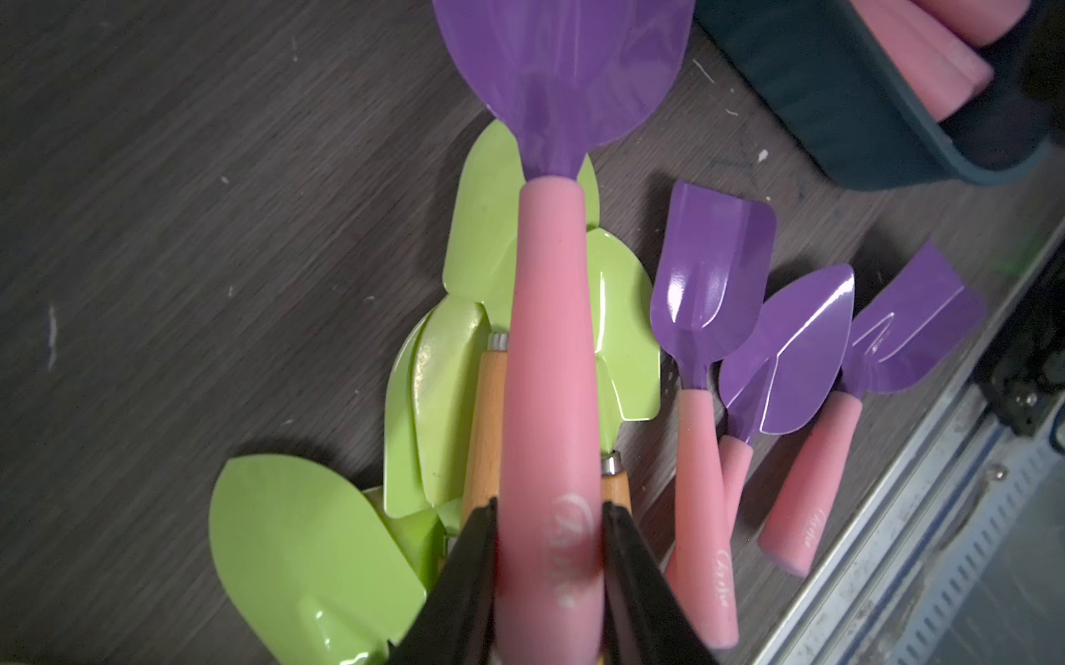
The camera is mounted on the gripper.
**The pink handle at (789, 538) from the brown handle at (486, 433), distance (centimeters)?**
roughly 17.8 cm

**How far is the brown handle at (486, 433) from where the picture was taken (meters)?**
roughly 0.152 m

